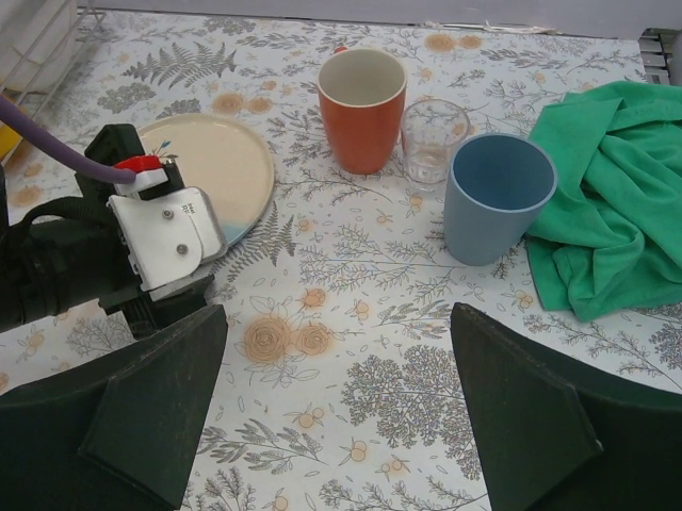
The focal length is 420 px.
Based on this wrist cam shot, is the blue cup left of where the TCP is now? nope
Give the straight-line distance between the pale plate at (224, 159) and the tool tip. 374 mm
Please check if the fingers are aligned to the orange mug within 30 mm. nope
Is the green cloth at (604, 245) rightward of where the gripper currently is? yep
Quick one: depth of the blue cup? 355 mm
